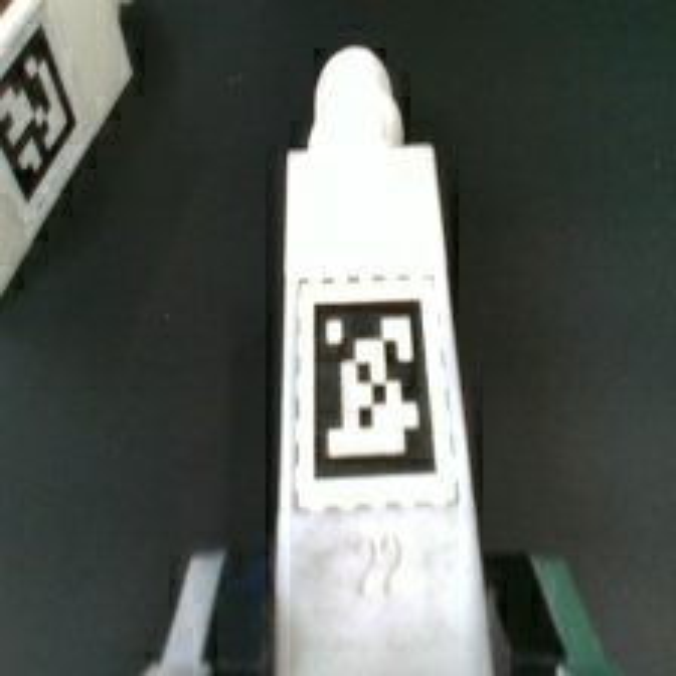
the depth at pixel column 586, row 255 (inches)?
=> 5.0 in
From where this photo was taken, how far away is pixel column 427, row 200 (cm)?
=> 8.5 cm
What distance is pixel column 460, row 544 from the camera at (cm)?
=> 6.5 cm
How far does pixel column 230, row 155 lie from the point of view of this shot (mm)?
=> 144 mm
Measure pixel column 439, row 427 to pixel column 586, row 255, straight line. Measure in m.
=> 0.077 m
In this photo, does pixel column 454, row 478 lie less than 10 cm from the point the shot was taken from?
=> Yep
